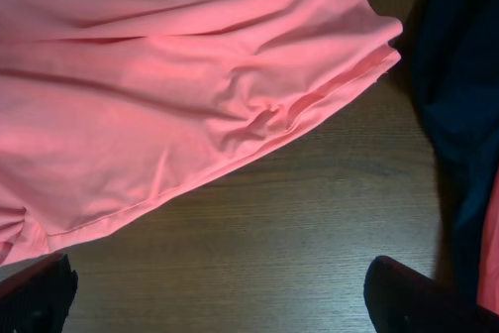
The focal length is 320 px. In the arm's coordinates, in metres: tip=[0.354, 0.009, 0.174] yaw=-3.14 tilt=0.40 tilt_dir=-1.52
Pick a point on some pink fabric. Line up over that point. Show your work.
Pink fabric: at (104, 88)
Spot straight below the gripper: (223, 187)
Error right in the picture ≈ -0.102 m
Error up in the picture ≈ 0.083 m
Picture right, in the arm's axes = (cos(yaw), sin(yaw)) = (cos(-3.14), sin(-3.14)) = (-1.000, -0.002)
Picture up, in the arm's axes = (-sin(yaw), cos(yaw)) = (0.002, -1.000)
Move = error right * picture right + error up * picture up = -0.102 * (-1.000, -0.002) + 0.083 * (0.002, -1.000) = (0.102, -0.083) m
Target = tip + move = (0.354, 0.009) + (0.102, -0.083) = (0.456, -0.074) m
Distance to move = sqrt(0.102^2 + (-0.083)^2) = 0.132 m
Lined up already (within 0.02 m)? 0.132 >= 0.02, so no
